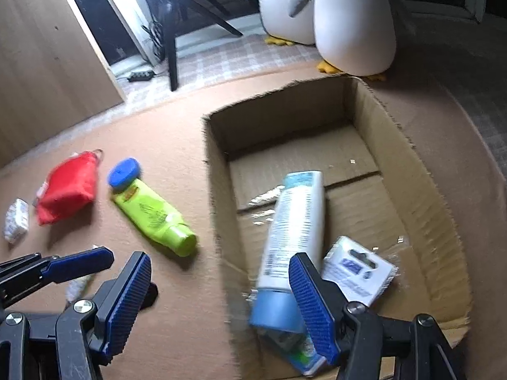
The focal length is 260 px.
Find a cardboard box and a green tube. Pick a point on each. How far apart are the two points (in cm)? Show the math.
Cardboard box: pixel (329, 126), depth ~ 27.2 cm
Green tube: pixel (156, 217), depth ~ 27.6 cm
Gap in the image plane ~ 22.4 cm
Depth gap = 27.6 - 27.2 = 0.4 cm
Straight-line distance = sqrt(gap in the image plane**2 + depth gap**2) = sqrt(22.4**2 + 0.4**2) = 22.4 cm
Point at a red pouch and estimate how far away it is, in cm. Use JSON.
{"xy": [71, 185], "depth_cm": 31.3}
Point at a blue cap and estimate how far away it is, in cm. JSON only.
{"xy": [276, 309], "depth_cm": 16.7}
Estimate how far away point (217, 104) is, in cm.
36.1
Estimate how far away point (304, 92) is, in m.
0.24
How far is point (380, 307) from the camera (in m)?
0.17
